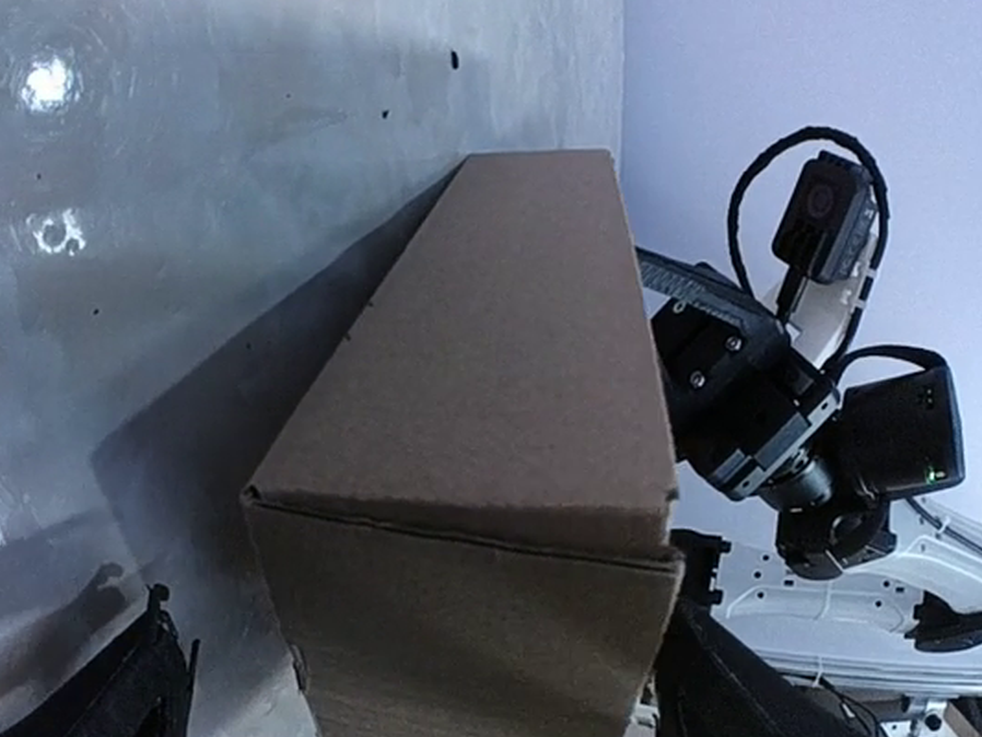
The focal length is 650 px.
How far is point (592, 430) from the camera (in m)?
0.082
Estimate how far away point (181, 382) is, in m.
0.111
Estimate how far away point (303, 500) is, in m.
0.079
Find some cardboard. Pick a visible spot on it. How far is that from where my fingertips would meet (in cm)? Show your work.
Where the fingertips would meet: pixel (417, 642), depth ≈ 9.4 cm
Cardboard: pixel (463, 494), depth ≈ 7.4 cm
Forward = object depth − fingertip depth = 7.4 − 9.4 = -2.0 cm
Right of the fingertips ≈ 0.5 cm
Down from the fingertips ≈ -3.0 cm
Distance = √(forward² + right² + down²) = √((-2.0)² + 0.5² + (-3.0)²) = 3.6 cm
